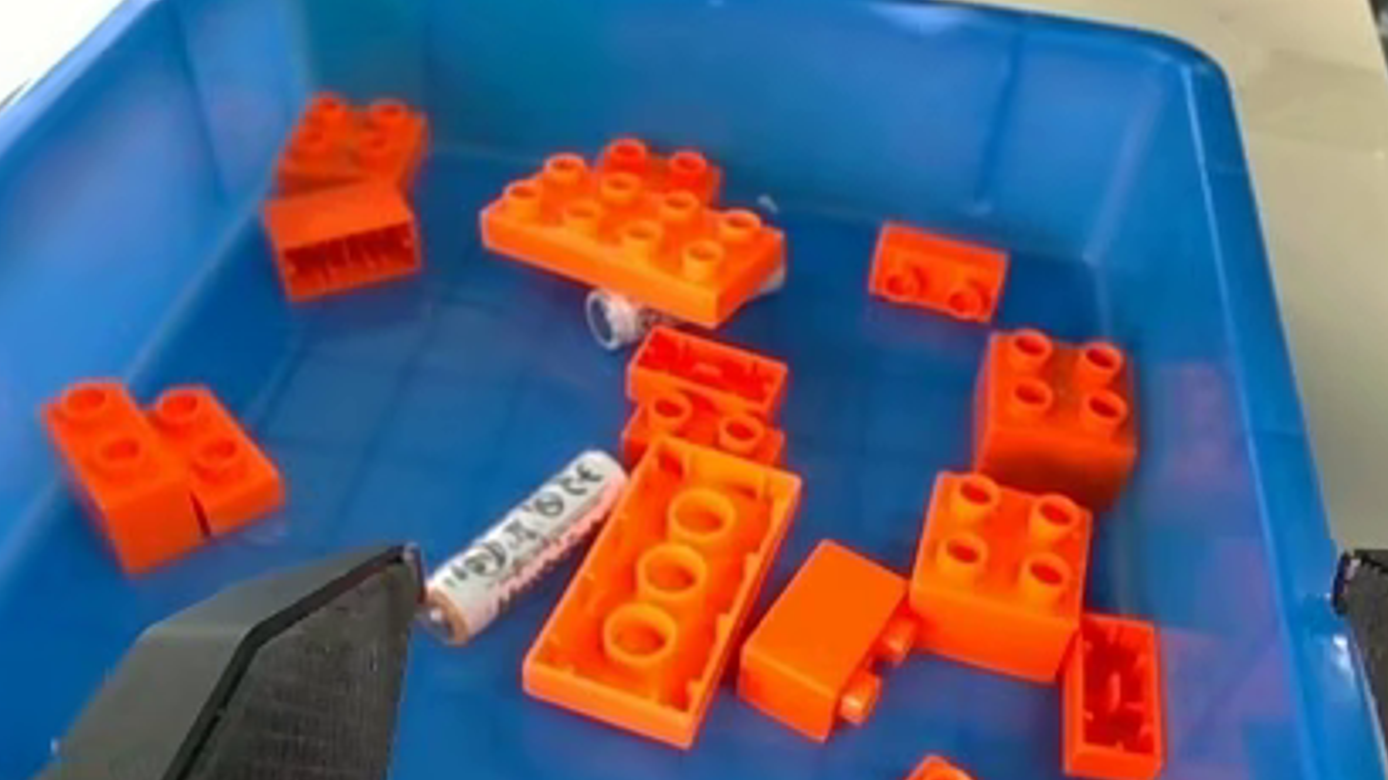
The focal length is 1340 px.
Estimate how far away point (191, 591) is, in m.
0.236
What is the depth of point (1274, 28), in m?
0.474
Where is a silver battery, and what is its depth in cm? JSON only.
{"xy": [520, 544], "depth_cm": 23.7}
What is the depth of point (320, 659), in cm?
8.0
